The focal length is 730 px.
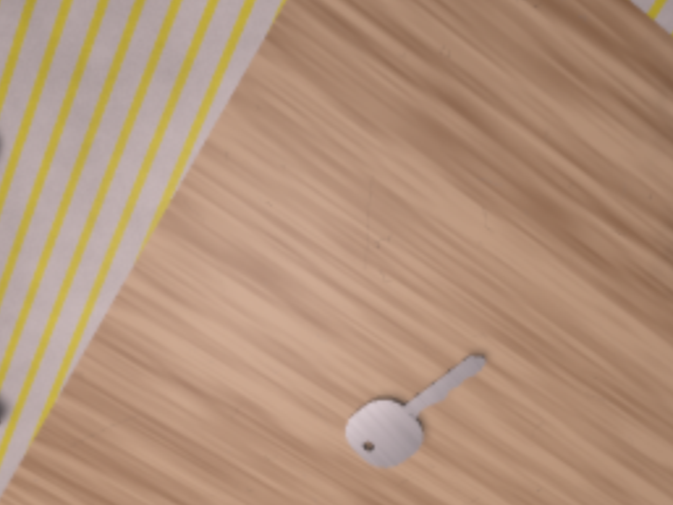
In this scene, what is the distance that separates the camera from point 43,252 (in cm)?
25.7

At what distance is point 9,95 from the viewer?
24.4cm

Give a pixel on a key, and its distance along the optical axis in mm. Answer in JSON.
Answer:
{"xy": [401, 419], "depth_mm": 245}

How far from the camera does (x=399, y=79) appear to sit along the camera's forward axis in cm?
21.9

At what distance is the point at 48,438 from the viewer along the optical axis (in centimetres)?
27.6
